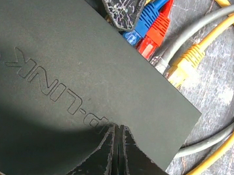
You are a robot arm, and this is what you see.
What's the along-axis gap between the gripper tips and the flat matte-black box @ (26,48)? About 0.9 inches.
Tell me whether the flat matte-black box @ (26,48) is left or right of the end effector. Left.
